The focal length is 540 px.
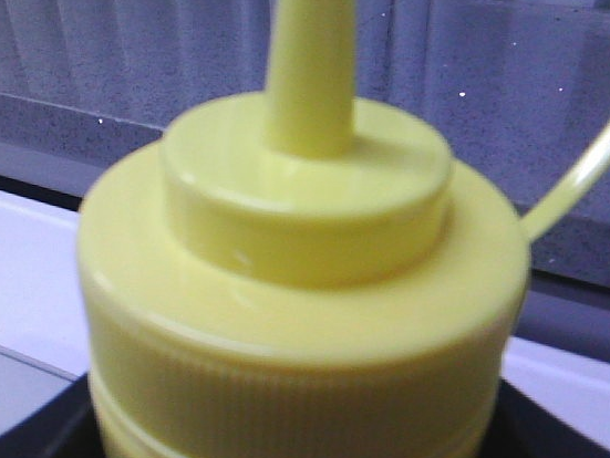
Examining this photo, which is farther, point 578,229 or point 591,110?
point 591,110

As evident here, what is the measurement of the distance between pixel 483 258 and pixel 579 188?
0.051m

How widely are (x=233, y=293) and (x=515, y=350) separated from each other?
0.315 meters

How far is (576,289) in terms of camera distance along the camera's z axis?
0.327 m

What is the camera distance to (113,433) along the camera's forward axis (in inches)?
2.81

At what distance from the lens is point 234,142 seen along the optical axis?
0.228 feet

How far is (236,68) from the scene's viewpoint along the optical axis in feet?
1.571

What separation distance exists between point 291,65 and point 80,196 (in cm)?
43.5

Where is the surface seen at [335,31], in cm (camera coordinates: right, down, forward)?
(0.3, -2.2, 6.2)

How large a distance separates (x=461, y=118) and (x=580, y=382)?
187 millimetres

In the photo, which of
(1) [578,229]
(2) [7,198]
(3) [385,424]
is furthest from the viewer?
(2) [7,198]

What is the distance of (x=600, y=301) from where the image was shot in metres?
0.325

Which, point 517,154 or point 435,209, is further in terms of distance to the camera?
point 517,154

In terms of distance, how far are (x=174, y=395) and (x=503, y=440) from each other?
4.5 cm

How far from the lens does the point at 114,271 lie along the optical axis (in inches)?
2.45

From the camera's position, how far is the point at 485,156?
342 millimetres

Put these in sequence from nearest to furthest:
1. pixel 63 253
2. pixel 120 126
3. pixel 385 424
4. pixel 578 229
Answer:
pixel 385 424 → pixel 578 229 → pixel 120 126 → pixel 63 253

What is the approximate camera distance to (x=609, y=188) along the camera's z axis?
0.311 m

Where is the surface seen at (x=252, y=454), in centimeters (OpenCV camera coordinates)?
(-0.6, 2.5, 6.1)

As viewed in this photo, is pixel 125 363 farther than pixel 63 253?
No

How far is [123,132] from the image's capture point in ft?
1.232

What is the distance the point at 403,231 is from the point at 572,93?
45.0 centimetres

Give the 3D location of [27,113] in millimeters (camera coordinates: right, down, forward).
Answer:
(-208, -87, 405)
